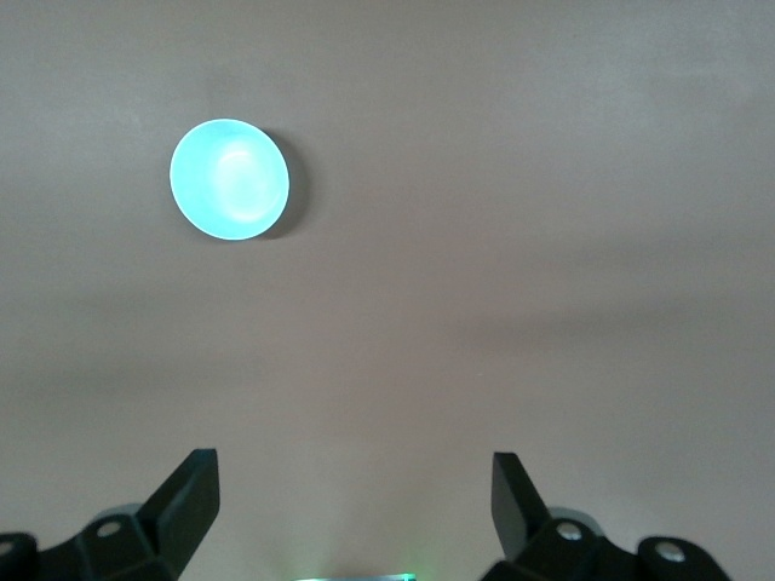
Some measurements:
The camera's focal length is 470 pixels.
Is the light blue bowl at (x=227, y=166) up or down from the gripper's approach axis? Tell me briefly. It's up in the gripper's frame.
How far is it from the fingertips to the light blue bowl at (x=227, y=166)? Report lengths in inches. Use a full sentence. From the end effector fingertips to the light blue bowl it is 16.8 inches.
